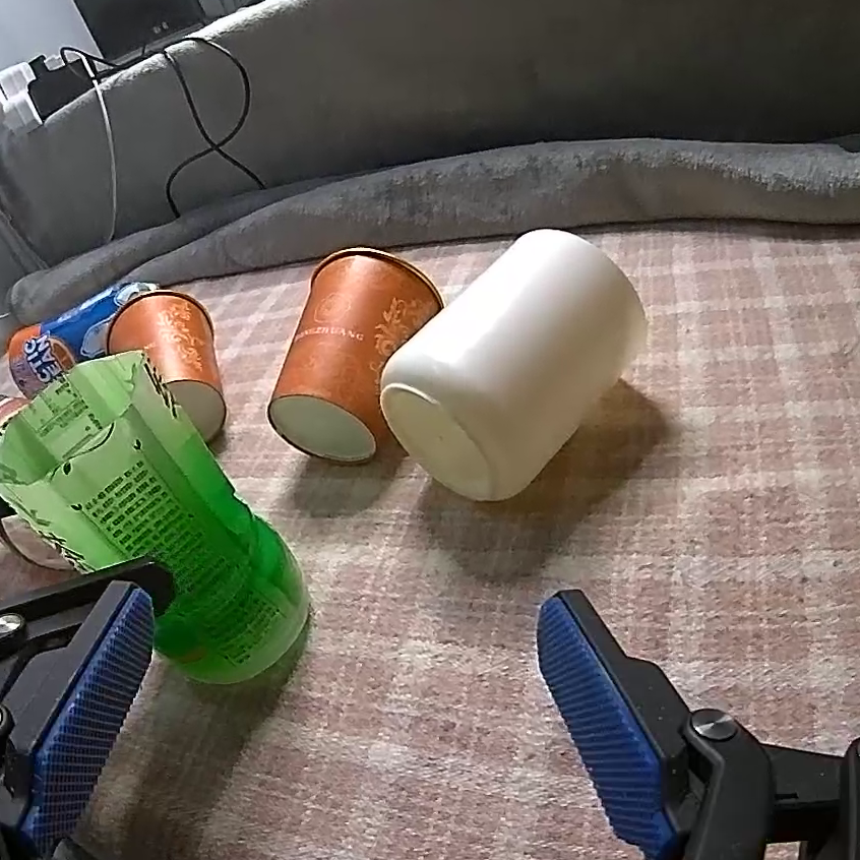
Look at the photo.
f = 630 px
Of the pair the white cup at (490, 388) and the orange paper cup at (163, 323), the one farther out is the orange paper cup.
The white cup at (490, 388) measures 67 mm across.
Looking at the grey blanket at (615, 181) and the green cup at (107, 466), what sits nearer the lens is the green cup.
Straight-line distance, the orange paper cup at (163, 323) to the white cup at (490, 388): 215 mm.
